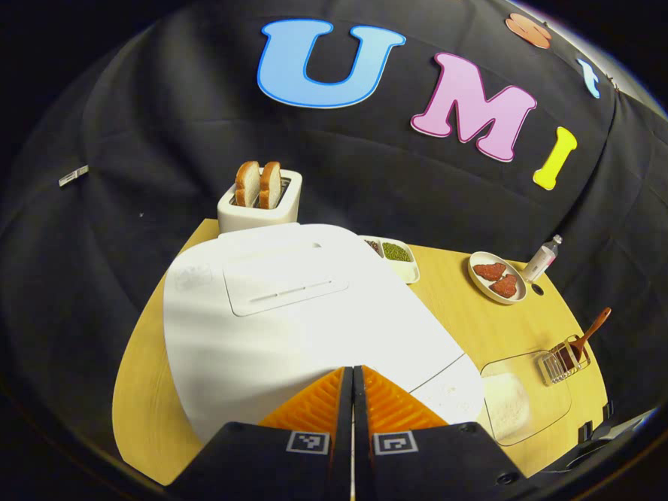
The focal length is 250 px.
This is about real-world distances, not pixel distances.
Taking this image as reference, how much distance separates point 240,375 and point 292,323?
0.061 m

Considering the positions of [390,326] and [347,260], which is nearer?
[390,326]

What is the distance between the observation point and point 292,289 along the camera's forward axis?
0.201 metres

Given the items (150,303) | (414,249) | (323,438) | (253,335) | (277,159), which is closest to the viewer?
(323,438)

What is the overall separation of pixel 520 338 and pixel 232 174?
82.3 cm

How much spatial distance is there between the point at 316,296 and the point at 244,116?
487mm

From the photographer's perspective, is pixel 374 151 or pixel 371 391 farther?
pixel 374 151

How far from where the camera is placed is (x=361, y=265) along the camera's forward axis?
9.32 inches

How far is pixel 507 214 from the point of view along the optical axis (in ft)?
1.909

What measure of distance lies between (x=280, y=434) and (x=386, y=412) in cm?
5.0

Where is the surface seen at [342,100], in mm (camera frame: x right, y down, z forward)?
(12, -373, 429)

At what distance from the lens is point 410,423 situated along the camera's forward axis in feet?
0.239

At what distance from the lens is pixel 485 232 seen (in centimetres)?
63.5

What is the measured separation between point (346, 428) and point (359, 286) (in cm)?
14.8

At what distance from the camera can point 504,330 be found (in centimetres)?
41.3

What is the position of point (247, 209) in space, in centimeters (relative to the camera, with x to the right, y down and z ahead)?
(-13.1, -7.1, 34.4)

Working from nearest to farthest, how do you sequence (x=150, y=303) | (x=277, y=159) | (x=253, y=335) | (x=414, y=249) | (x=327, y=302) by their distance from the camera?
(x=253, y=335)
(x=327, y=302)
(x=150, y=303)
(x=277, y=159)
(x=414, y=249)

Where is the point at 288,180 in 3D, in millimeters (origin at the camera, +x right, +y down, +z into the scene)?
(-86, -150, 429)

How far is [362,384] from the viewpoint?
0.115 meters

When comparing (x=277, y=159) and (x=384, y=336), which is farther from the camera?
(x=277, y=159)

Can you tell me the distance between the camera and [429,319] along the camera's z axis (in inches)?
7.31

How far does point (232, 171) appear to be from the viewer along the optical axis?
0.520m

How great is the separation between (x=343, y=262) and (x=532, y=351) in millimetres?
534
